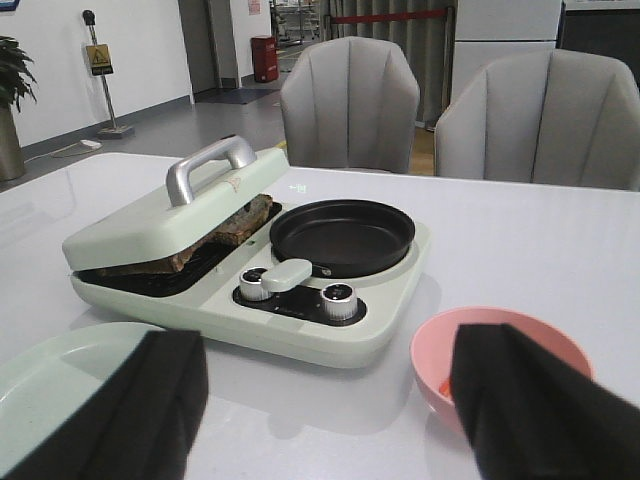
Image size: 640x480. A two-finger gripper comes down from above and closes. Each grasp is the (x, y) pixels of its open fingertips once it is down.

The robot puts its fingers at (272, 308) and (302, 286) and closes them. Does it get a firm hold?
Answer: No

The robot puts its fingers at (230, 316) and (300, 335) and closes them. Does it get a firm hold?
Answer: No

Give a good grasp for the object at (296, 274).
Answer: [[256, 286], [326, 301]]

